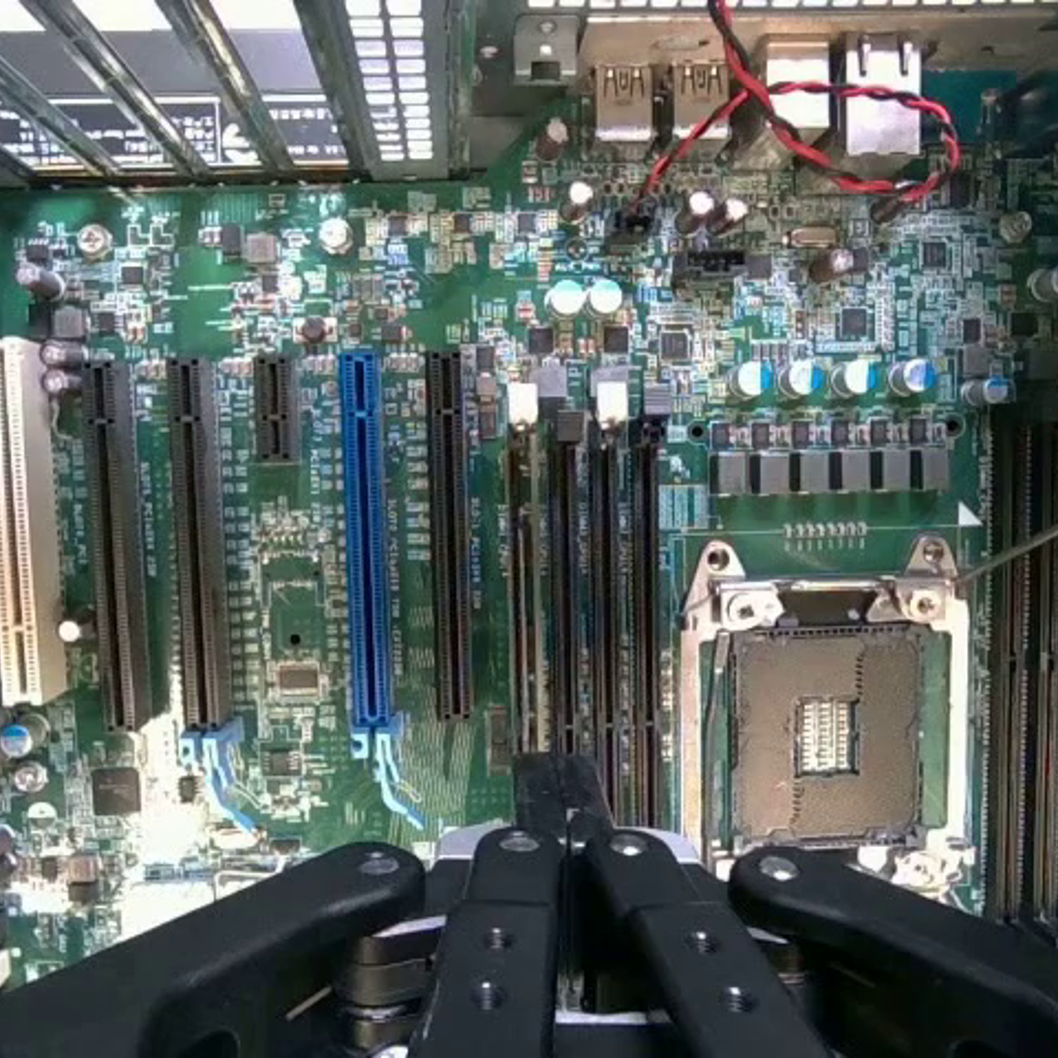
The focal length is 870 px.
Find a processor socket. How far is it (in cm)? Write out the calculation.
Position in the image: (829, 717)
Edge pixels: (677, 707), (968, 698)
Size in the image = √((968 − 677)² + (707 − 698)²) = 291 px
Physical size ≈ 7.8 cm
Depth = focal length × physical size ÷ size in the image = 870 × 7.8 ÷ 291 = 23.3 cm
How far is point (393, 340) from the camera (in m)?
0.21
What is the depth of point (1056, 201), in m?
0.22
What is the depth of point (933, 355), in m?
0.22
